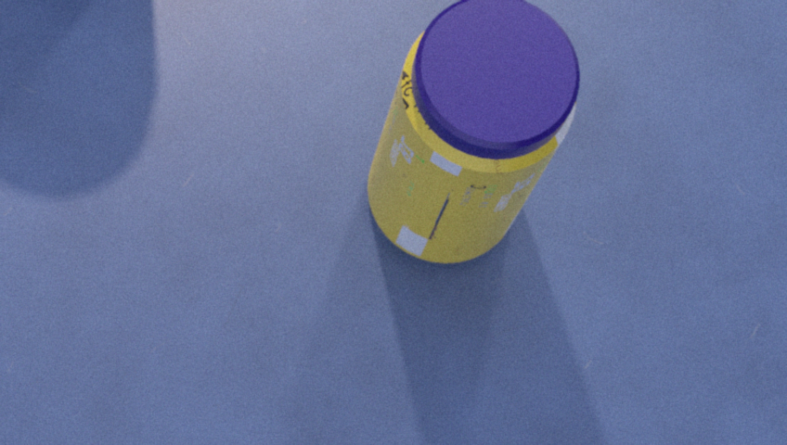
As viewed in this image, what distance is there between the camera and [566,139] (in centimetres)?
81.0

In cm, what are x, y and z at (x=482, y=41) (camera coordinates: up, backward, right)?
(6.7, -65.9, 3.3)

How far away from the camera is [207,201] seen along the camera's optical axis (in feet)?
2.560

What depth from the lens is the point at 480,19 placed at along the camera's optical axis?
0.662 meters

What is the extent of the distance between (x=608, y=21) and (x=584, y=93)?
0.039 m

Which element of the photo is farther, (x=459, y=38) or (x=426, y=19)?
(x=426, y=19)

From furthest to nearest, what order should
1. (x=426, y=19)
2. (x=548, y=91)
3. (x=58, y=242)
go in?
(x=426, y=19)
(x=58, y=242)
(x=548, y=91)

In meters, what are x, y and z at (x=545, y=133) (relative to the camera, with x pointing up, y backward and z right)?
(0.033, -0.652, 0.056)

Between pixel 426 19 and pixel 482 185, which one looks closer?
pixel 482 185

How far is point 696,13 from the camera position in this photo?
32.98 inches

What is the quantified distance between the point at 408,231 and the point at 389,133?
0.195 ft

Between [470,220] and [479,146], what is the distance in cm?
7.7

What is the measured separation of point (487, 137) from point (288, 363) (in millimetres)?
167

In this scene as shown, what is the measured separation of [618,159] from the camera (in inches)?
31.89

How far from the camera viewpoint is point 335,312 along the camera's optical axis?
2.532ft

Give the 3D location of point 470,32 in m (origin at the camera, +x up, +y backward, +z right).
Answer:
(0.070, -0.660, 0.028)

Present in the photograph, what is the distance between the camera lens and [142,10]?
80.4cm

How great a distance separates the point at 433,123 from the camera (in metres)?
0.654

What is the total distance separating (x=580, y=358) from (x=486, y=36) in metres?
0.181

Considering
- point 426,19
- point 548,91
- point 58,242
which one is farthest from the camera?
point 426,19

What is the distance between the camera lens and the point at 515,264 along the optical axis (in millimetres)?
789

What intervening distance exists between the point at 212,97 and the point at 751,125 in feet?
0.813
